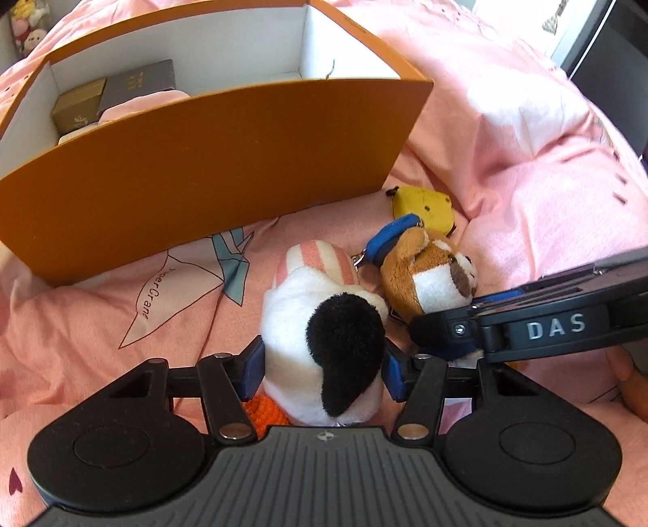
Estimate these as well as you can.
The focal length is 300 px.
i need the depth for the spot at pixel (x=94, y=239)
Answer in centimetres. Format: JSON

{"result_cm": 14.8}

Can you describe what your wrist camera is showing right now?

Black gripper jaws are around a white plush toy with a black patch, next to a brown plush and an open orange box on a pink blanket, with another black device marked DAS at the right.

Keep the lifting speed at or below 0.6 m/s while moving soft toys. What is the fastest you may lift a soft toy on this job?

You may lift it at up to 0.6 m/s.

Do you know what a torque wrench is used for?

It tightens a bolt or nut to a set amount of twisting force.

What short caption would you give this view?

Gripper among plush toys on a pink blanket

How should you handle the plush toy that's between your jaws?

Close on it gently, with just enough force to hold the soft body without crushing it.

